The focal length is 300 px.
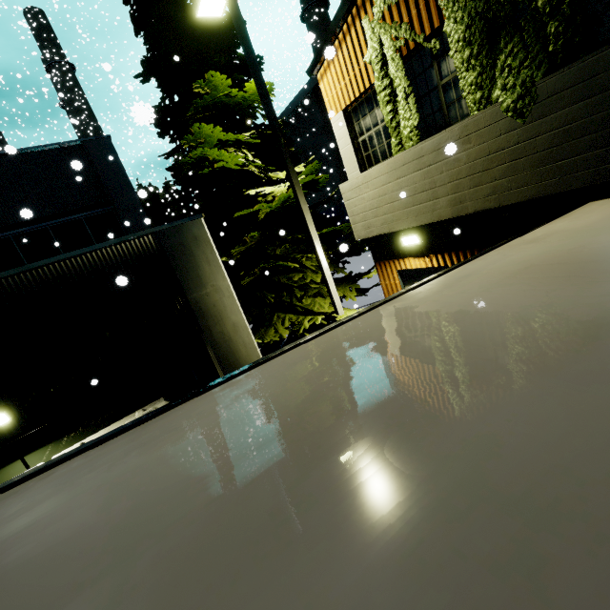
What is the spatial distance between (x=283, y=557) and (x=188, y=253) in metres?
6.15

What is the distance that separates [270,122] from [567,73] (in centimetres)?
551

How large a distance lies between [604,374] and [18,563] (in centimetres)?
185

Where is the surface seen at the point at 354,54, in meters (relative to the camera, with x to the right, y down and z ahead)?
(1.01, -5.16, 6.29)

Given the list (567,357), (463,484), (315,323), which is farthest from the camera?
(315,323)

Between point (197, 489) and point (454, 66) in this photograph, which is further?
point (454, 66)

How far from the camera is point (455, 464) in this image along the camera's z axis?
2.56 feet

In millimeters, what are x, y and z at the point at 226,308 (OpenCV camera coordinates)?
(-1693, 72, 6566)

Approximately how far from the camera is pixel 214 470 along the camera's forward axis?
104cm

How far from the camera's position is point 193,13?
8336mm

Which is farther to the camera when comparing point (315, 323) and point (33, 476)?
point (315, 323)

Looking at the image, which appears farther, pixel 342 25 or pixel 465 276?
pixel 342 25

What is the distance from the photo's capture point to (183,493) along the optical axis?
0.98 meters

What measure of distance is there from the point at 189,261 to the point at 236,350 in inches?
83.7

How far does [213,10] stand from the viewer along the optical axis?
7426 mm

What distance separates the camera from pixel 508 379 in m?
1.04

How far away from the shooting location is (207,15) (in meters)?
7.53

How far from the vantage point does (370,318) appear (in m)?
2.13

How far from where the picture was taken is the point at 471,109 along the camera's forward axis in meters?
4.89

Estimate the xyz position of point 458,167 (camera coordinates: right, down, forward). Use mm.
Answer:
(2693, -2410, 5336)

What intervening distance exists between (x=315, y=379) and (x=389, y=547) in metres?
0.86

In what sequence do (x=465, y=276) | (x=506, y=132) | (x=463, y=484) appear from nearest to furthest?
(x=463, y=484)
(x=465, y=276)
(x=506, y=132)

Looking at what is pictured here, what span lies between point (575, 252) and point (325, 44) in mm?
7005
